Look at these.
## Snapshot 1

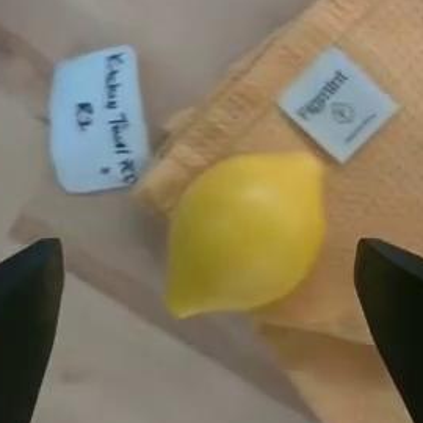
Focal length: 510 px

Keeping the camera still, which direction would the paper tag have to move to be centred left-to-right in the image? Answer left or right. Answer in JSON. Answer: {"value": "left"}
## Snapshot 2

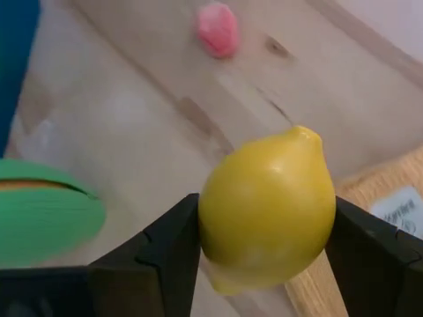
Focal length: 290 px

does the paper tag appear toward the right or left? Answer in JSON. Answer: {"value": "right"}
